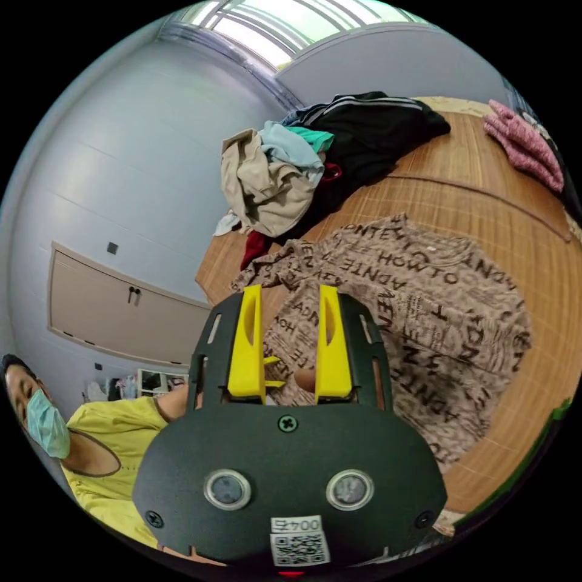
Range to pixel column 146, row 233, in millimetres?
1418
Looking at this photo, is pixel column 310, row 280 or pixel column 156, row 390 farther from where the picture was taken?
pixel column 156, row 390
Depth estimate for pixel column 394, row 178, please. Measure in millimetres.
427
Measure the straight-line distance from pixel column 302, row 290 to pixel column 375, row 172. Measure in millimetres.
476
So which is further, pixel column 170, row 236 or pixel column 375, row 172?
pixel column 170, row 236
What distance separates pixel column 310, row 280 from pixel column 146, row 233, in millimetres?
2004
For the log: distance between pixel column 170, row 236 and pixel column 156, row 390, in millimetres?
2781
